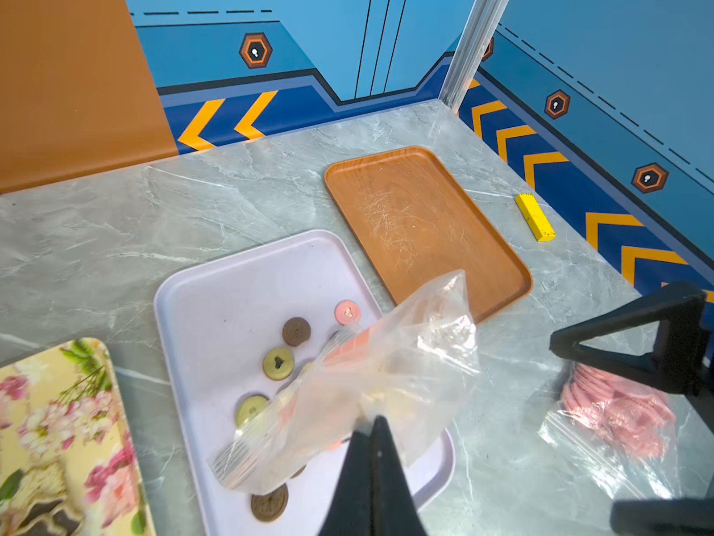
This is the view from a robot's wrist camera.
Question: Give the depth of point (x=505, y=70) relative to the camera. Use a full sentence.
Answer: Point (x=505, y=70) has a depth from the camera of 590 mm.

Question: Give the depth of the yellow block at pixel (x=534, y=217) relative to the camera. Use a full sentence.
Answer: The yellow block at pixel (x=534, y=217) has a depth from the camera of 498 mm.

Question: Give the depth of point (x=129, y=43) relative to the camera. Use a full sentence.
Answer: Point (x=129, y=43) has a depth from the camera of 347 mm.

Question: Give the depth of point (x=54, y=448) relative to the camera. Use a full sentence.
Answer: Point (x=54, y=448) has a depth from the camera of 259 mm.

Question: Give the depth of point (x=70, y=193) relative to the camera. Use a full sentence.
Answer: Point (x=70, y=193) has a depth from the camera of 383 mm.

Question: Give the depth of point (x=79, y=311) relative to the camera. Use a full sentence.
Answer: Point (x=79, y=311) has a depth from the camera of 318 mm.

